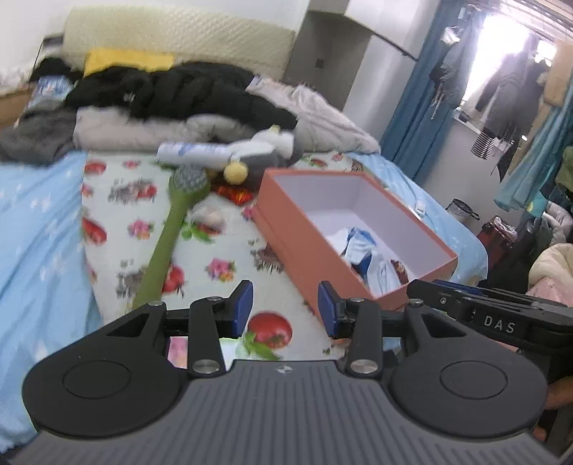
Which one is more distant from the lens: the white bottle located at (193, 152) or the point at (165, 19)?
My answer is the point at (165, 19).
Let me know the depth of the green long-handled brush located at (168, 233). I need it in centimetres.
The depth is 47.1 centimetres.
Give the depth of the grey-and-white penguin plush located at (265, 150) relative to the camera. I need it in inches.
Around 26.8 inches.
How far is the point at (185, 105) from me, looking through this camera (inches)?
It's about 30.2 inches away.
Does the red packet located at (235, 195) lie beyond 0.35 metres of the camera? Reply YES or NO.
YES
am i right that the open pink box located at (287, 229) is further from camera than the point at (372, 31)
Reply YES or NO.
NO
